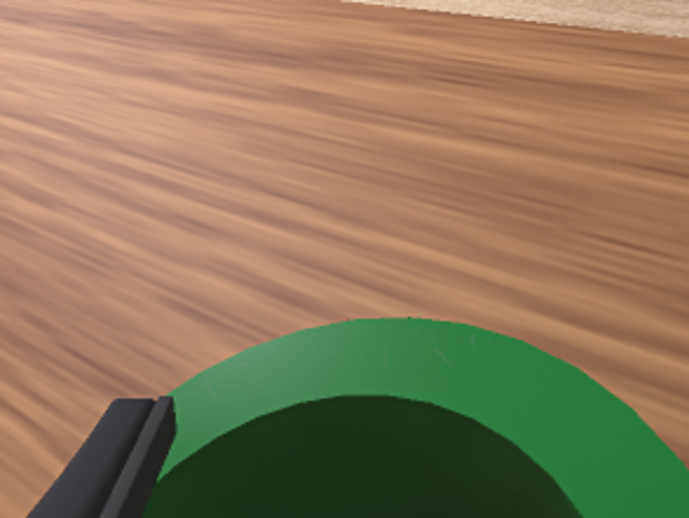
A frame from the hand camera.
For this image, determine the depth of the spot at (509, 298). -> Estimated at 18.1 cm.
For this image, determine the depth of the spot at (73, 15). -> Estimated at 35.5 cm.
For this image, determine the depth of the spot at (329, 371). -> Estimated at 12.5 cm.
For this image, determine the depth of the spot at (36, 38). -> Estimated at 35.4 cm.
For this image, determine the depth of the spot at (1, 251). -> Estimated at 26.5 cm.
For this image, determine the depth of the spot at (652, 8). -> Estimated at 126.7 cm.
